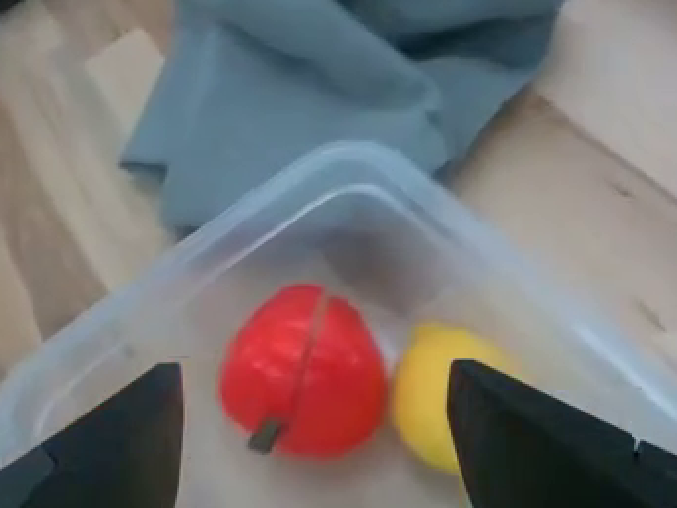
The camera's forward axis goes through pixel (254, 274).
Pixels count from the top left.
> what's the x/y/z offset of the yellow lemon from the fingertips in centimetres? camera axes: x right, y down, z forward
5.3, 0.4, 10.8
